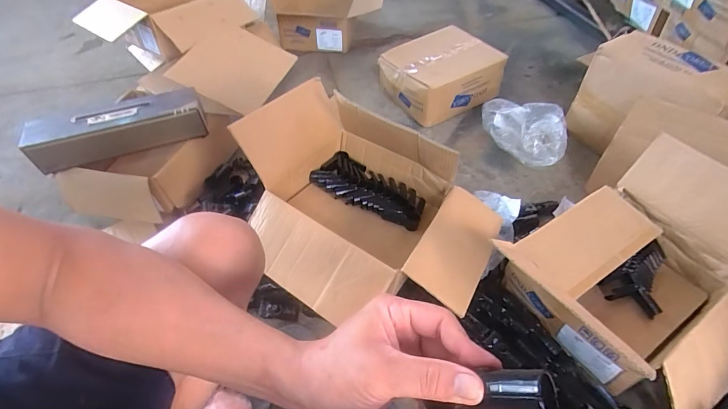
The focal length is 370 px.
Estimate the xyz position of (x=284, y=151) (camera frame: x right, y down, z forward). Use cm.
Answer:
(-16.9, -11.3, 78.1)

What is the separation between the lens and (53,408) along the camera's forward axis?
0.338m

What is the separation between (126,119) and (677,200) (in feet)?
4.143

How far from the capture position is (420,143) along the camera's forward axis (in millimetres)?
745

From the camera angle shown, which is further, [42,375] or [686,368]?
[686,368]

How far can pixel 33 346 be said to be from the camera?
0.353 m

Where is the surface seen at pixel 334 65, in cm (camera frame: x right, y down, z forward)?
(-11.9, -55.5, 147.0)

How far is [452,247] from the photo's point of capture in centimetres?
69.4

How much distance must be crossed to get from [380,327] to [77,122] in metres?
1.005

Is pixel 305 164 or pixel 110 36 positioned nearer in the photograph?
pixel 305 164

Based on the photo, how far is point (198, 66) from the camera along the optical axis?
3.625ft

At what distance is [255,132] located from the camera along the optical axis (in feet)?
2.392

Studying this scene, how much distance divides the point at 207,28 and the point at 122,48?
76.8cm

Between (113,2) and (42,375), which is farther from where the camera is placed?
(113,2)

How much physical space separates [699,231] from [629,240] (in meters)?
0.139

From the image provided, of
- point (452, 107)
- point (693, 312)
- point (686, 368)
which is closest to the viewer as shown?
point (686, 368)

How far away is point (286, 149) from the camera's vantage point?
0.786 m

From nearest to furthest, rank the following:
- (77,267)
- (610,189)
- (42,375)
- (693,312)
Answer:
(77,267)
(42,375)
(693,312)
(610,189)

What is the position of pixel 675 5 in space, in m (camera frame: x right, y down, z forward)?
(0.997, -0.638, 1.176)

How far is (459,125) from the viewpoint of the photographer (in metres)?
1.179

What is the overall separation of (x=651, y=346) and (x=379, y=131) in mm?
673

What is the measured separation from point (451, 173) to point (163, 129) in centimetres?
71.0

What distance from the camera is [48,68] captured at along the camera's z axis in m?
1.601
